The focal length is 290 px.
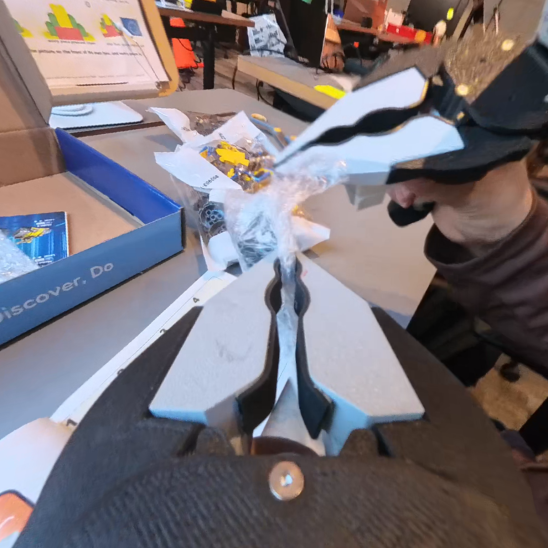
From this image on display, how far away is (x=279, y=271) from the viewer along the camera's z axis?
0.123m

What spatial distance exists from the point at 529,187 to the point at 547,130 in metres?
0.060

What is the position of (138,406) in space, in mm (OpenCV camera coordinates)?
(-31, 31, 67)

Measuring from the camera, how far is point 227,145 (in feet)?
1.366

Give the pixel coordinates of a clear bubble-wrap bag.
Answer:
[262,223]

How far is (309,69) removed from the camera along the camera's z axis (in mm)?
927

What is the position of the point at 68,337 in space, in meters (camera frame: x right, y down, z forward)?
(-0.169, 0.054, 0.247)

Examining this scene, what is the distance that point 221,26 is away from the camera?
6.427 feet

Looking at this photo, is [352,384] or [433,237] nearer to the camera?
[352,384]

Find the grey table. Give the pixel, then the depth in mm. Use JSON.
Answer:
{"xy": [373, 252], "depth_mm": 418}

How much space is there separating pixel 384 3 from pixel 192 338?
15.688ft

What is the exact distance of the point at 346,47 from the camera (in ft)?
10.066

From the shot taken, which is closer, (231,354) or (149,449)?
(149,449)

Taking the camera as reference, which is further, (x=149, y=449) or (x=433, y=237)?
(x=433, y=237)

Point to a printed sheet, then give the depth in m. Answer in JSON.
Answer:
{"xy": [77, 12], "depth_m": 0.448}

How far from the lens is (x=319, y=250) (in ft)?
1.308

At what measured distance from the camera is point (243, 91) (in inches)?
132.43

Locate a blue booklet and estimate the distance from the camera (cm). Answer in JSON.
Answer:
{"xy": [36, 238], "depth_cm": 31.4}

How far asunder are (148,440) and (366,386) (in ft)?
0.164

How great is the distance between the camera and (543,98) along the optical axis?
14.5 cm

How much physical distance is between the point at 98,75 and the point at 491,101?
0.546 meters
